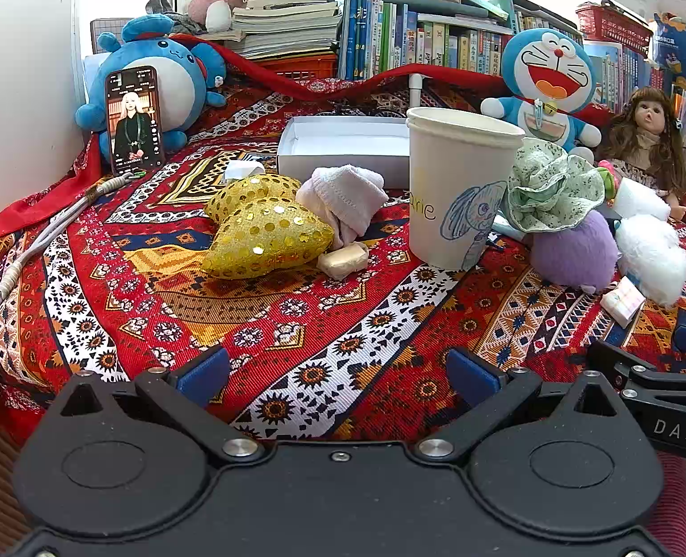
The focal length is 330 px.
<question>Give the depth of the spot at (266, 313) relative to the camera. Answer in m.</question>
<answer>0.178 m</answer>
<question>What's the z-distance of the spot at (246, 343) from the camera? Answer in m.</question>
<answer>0.162 m</answer>
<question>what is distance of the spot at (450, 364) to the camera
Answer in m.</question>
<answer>0.130 m</answer>
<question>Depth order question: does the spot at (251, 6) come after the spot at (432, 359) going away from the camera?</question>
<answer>yes</answer>
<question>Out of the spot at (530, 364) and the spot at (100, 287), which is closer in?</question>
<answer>the spot at (530, 364)</answer>
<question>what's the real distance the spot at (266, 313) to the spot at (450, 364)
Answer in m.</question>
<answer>0.100 m</answer>
